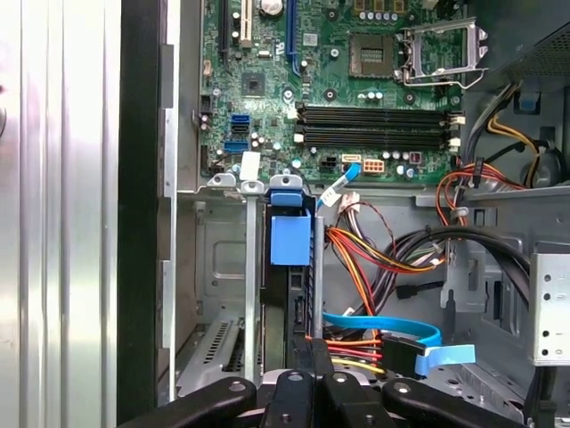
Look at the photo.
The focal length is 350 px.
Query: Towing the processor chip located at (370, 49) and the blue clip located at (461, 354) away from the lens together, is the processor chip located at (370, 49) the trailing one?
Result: no
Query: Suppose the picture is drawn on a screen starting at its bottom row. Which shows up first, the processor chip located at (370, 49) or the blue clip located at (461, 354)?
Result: the blue clip
